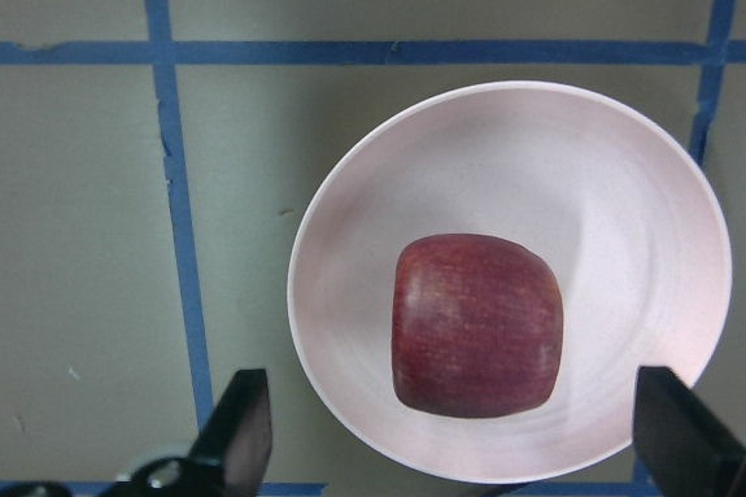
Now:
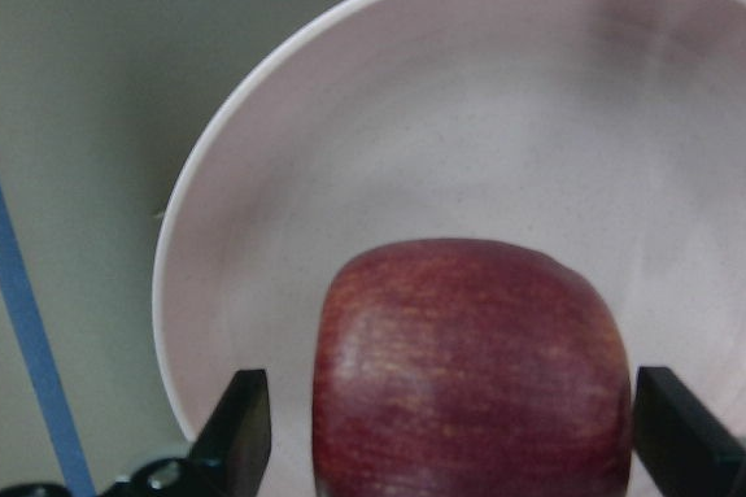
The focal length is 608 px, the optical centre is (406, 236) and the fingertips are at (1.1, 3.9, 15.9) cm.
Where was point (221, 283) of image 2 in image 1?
[323, 257]
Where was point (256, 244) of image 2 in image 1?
[344, 233]
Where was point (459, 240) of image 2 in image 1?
[473, 235]
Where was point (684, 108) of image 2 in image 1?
[605, 166]
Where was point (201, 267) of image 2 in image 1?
[315, 247]
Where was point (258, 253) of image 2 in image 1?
[345, 239]
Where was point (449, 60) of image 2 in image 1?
[470, 129]
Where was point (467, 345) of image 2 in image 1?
[477, 285]
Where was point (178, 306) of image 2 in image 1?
[297, 269]
